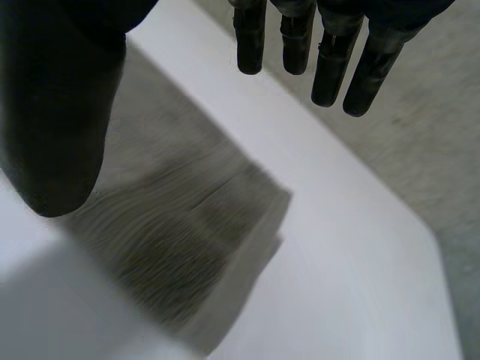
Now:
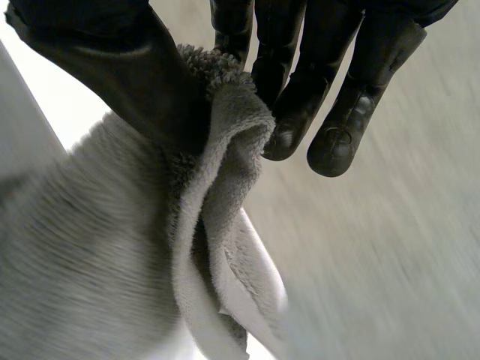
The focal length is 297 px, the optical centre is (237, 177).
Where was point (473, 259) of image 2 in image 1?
out of view
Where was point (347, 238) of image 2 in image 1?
out of view
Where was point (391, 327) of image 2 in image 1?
out of view
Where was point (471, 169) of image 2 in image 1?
out of view
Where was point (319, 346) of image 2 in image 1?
out of view
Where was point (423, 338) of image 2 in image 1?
out of view
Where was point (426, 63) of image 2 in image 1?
out of view
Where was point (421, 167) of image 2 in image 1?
out of view
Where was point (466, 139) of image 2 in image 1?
out of view
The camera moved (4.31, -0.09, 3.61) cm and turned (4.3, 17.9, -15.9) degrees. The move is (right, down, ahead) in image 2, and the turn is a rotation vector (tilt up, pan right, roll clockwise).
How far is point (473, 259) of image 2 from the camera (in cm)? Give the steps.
Same point in image 1: out of view, so can't triangulate
Depth by eye ≈ 56.6 cm
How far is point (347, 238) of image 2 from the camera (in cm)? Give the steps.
Same point in image 1: out of view, so can't triangulate
Depth by eye ≈ 61.6 cm
